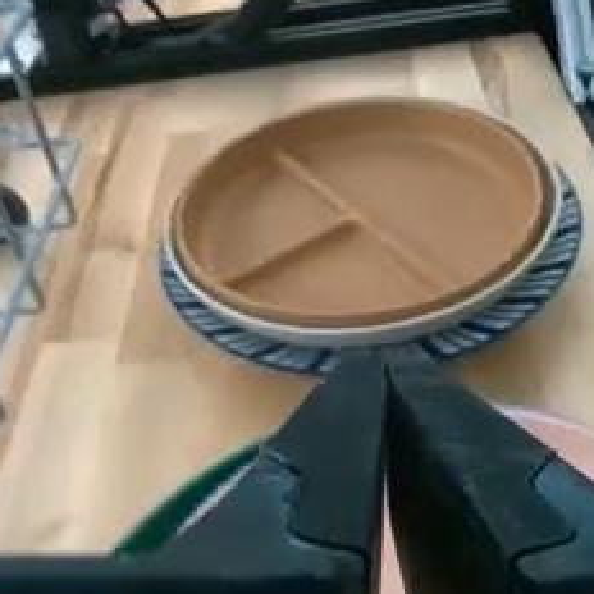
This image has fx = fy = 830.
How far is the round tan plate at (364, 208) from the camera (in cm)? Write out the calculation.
Real size ≈ 18.6 cm
Edges: (172, 245), (551, 181)
Apparent size = √((551 - 172)² + (245 - 181)²) = 384 px
Depth = focal length · real size / apparent size = 830 · 18.6 / 384 = 40.2 cm
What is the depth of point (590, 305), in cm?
40.1
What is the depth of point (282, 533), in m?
0.061
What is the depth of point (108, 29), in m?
0.654
